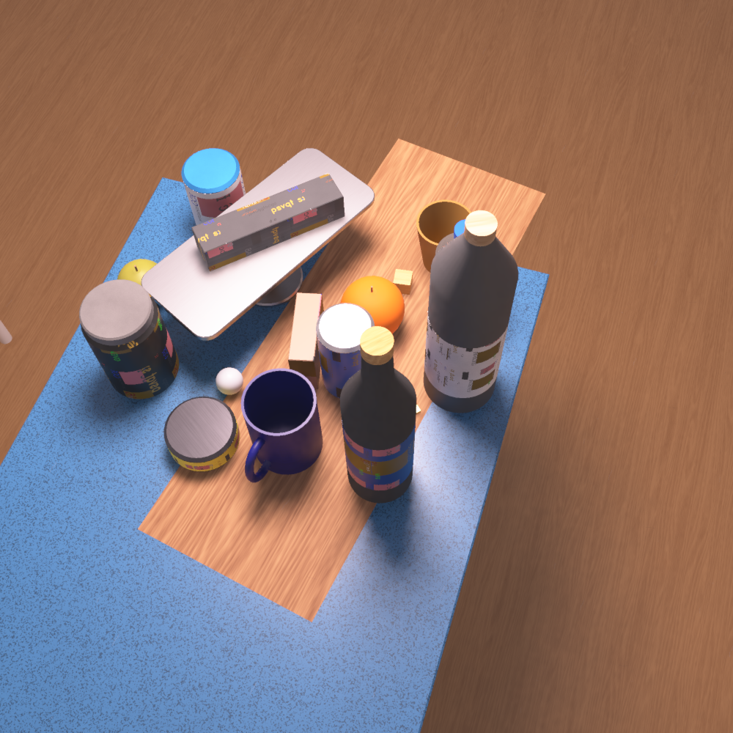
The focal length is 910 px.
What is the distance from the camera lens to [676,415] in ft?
6.583

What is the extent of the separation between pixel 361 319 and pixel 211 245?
200 millimetres

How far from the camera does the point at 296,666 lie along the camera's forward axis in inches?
37.68

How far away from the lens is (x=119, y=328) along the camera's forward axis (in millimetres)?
998

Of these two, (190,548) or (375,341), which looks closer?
(375,341)

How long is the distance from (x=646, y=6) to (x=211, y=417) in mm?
2170

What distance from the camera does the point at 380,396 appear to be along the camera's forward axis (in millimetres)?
850

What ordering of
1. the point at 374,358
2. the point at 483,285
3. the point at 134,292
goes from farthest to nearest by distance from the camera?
the point at 134,292 → the point at 483,285 → the point at 374,358

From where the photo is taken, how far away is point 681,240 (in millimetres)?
2236

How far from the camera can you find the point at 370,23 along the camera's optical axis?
2635 millimetres

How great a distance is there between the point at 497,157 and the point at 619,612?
1.195 meters

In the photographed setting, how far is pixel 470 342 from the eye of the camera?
95.0cm

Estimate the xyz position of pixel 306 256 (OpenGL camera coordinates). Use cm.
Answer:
(-7.2, 13.3, -109.9)

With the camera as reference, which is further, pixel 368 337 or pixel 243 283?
pixel 243 283

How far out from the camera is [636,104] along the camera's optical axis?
245.8 centimetres

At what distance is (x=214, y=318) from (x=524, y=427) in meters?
1.095

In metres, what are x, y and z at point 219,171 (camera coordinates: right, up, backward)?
(-0.185, 0.245, -1.145)
